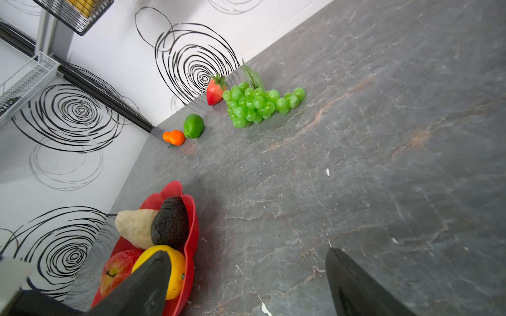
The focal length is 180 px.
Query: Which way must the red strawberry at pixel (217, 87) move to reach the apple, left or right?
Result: left
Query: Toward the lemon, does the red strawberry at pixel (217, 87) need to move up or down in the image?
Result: down
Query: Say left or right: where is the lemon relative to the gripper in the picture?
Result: left
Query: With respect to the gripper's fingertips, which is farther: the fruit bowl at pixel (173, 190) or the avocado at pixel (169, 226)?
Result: fruit bowl
